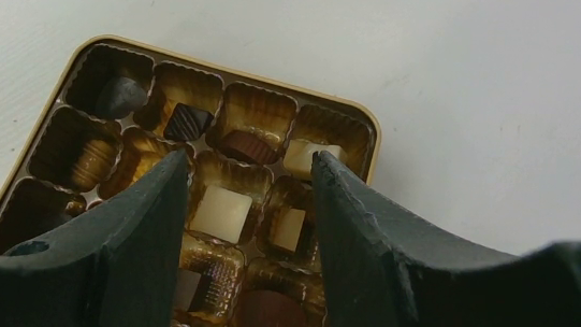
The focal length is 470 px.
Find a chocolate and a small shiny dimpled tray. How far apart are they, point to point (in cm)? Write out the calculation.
Chocolate: pixel (244, 147), depth ≈ 26.6 cm
Small shiny dimpled tray: pixel (143, 104), depth ≈ 26.4 cm
Offset in the image plane ≈ 6.2 cm
Depth offset = 26.6 - 26.4 = 0.2 cm
Total distance = √(offset in the image plane² + depth offset²) = √(6.2² + 0.2²) = 6.2 cm
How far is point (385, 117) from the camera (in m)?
0.31
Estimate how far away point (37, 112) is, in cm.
31.7
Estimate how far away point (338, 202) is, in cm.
9.9
